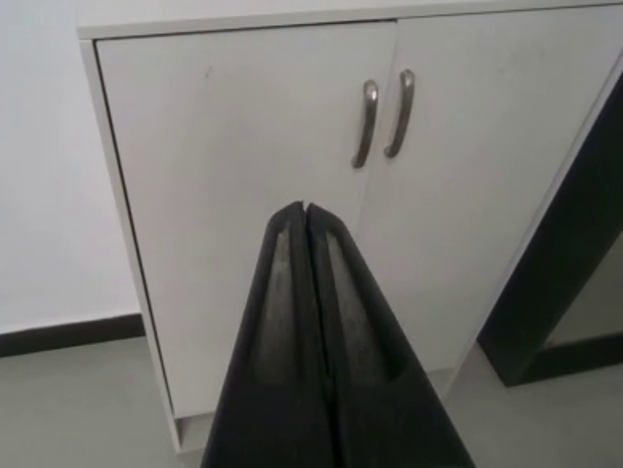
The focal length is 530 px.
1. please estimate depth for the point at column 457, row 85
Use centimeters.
Looks like 49.9 cm.
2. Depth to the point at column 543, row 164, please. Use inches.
The camera is 24.3 in from the point at column 543, row 164.
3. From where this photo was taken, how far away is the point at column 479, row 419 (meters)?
It's 1.031 m away.
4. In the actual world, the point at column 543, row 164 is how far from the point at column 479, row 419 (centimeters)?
That's roughly 60.1 cm.
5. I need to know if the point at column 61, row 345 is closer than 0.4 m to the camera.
No
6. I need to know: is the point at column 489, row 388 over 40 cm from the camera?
Yes
